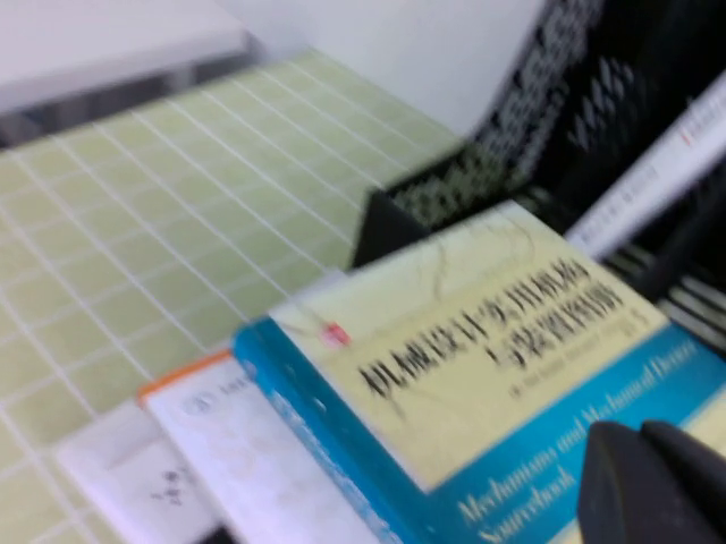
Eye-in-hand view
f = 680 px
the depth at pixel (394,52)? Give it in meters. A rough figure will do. 0.74 m or so.
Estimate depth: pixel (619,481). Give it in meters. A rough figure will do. Pixel (619,481) sits about 0.09 m away.
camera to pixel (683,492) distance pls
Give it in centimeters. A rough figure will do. I'd say 9 cm.
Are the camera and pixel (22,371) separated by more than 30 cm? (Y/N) Y
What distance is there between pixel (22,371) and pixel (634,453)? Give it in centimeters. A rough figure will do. I'd say 43 cm.
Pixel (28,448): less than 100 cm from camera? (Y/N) Y
